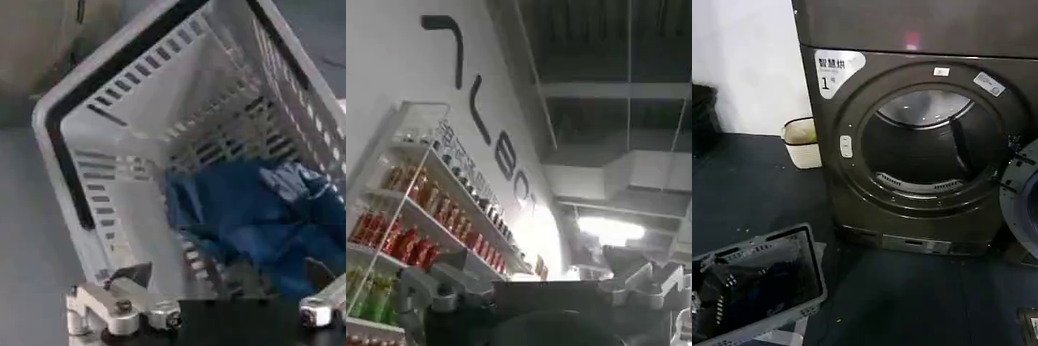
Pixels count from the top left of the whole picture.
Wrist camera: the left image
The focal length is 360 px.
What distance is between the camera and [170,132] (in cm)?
66.6

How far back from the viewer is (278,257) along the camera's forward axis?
1.747ft

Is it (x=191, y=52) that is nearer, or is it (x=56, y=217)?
(x=191, y=52)

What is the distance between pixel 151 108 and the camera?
58.9 centimetres

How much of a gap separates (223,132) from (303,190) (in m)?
0.194

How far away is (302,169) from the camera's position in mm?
556

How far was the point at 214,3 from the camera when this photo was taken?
435 mm

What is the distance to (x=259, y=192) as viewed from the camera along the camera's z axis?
0.578 meters

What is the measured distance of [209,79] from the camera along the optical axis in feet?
1.903

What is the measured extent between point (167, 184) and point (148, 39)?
0.282 m

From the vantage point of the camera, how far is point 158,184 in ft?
2.196

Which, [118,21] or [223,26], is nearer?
[223,26]

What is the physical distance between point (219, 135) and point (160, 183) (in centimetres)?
14.1

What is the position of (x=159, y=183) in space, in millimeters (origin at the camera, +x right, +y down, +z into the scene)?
(-23, 20, 671)

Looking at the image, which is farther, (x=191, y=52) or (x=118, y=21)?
(x=118, y=21)

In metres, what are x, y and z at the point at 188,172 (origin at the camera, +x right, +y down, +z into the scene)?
(0.032, -0.001, 0.679)

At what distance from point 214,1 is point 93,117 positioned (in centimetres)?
23.7

